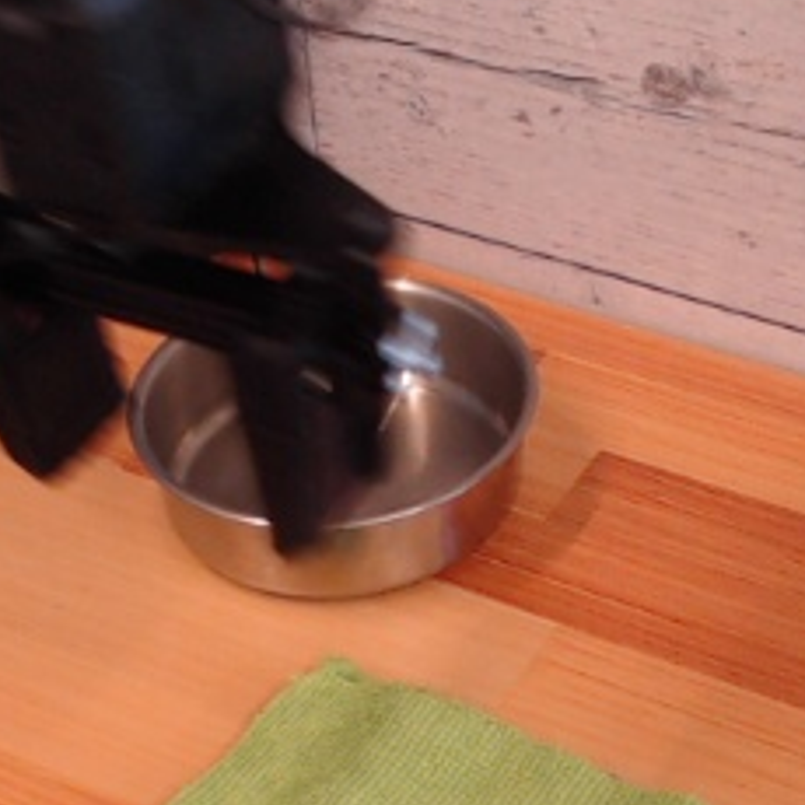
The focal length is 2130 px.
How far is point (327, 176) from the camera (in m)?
0.333
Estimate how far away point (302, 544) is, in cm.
36.4
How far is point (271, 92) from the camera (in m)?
0.347
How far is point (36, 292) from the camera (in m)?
0.361
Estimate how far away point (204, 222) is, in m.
0.327
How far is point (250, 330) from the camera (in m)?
0.332
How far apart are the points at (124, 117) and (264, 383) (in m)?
0.046
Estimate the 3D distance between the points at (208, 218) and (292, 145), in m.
0.022
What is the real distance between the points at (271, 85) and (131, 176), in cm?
3.7
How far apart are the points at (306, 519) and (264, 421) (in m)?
0.022
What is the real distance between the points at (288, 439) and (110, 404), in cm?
7.2
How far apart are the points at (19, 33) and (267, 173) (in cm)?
4.4
